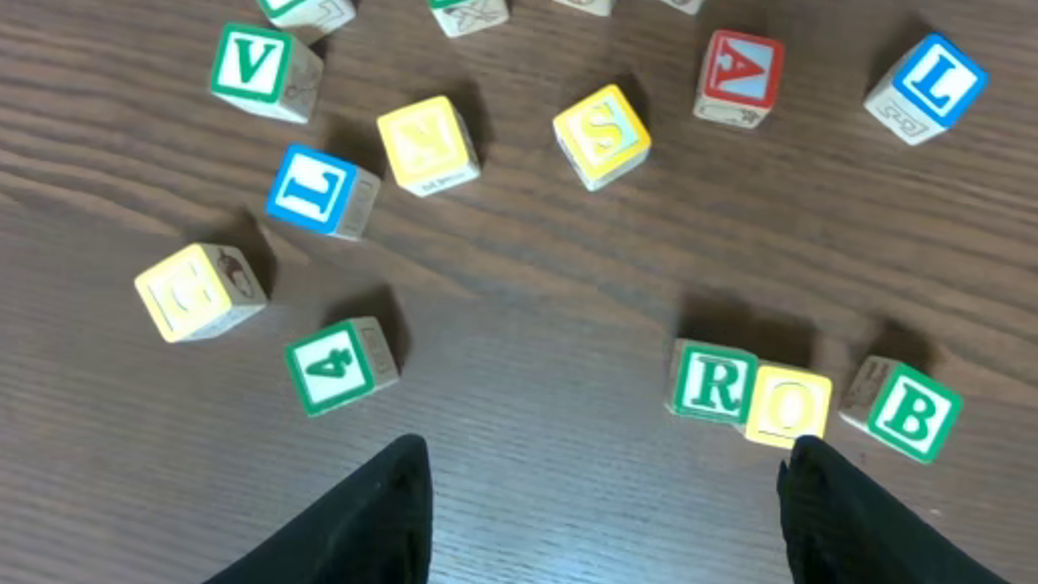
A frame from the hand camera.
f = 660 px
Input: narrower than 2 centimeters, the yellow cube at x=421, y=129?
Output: no
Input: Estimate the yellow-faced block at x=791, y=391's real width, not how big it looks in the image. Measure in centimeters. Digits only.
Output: 3.0
